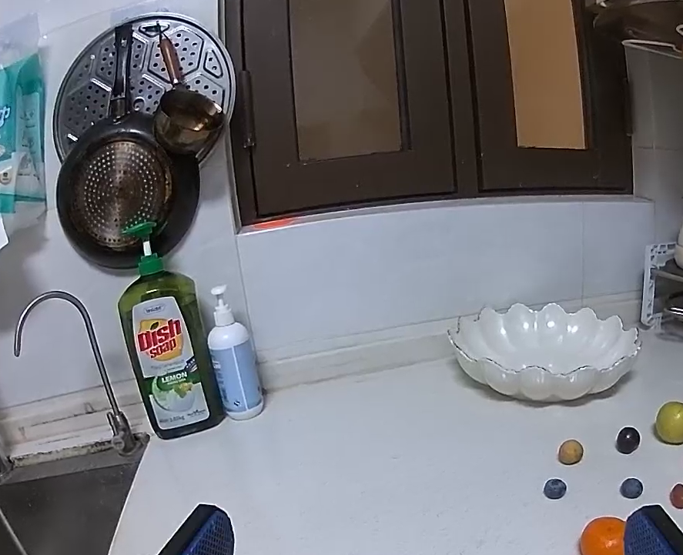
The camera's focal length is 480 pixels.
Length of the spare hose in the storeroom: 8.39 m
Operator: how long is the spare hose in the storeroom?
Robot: The spare hose is 8.39 m long.
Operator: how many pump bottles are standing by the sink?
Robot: Two bottles
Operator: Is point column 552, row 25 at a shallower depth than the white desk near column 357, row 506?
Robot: No.
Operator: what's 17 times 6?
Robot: 102
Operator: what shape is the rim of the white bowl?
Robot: The rim is scalloped, a bit like flower petals.
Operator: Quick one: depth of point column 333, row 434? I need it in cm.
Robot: 57.7
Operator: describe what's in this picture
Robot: A kitchen counter with a sink, soap bottles, a white bowl and some loose fruit, with pans hanging on the wall and dark cabinets above.
